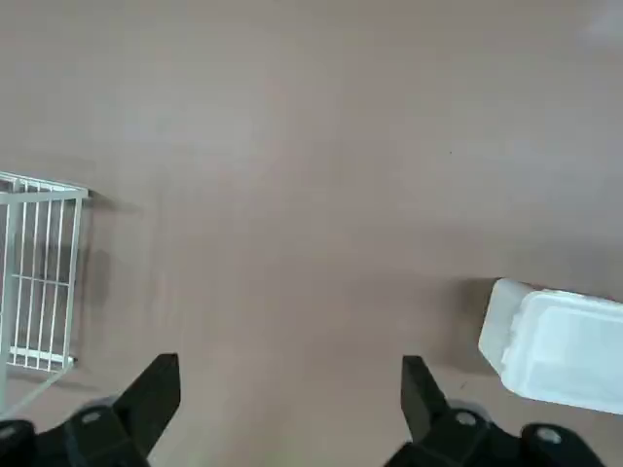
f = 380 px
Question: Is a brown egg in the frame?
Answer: nope

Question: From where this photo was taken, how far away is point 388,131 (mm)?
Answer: Roughly 587 millimeters from the viewpoint.

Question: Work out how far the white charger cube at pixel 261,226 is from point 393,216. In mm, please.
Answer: I can't answer that: there isn't a white charger cube in the photo.

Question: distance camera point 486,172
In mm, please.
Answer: 594 millimeters or so.

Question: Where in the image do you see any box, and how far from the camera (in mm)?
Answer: 559,346, 630 millimeters

